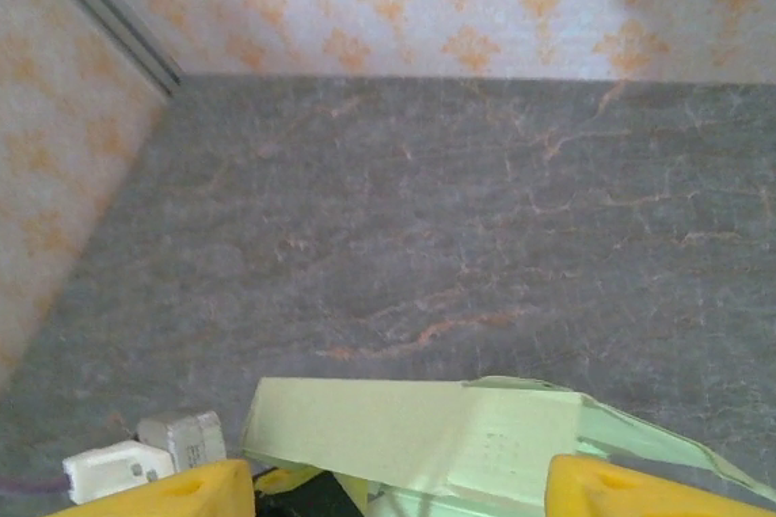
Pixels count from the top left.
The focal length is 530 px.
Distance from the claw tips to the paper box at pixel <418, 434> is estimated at 9.3 centimeters.
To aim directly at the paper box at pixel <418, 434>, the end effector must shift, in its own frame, down.
